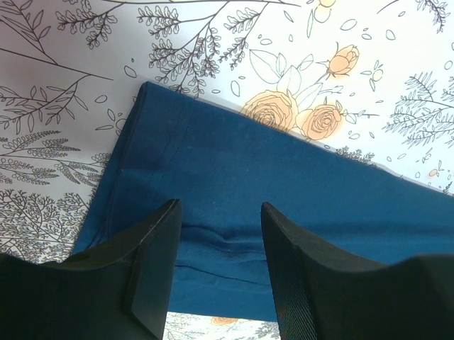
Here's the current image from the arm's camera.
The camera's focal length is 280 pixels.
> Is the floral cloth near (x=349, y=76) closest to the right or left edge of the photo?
right
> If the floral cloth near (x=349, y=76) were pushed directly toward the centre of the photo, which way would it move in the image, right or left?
left
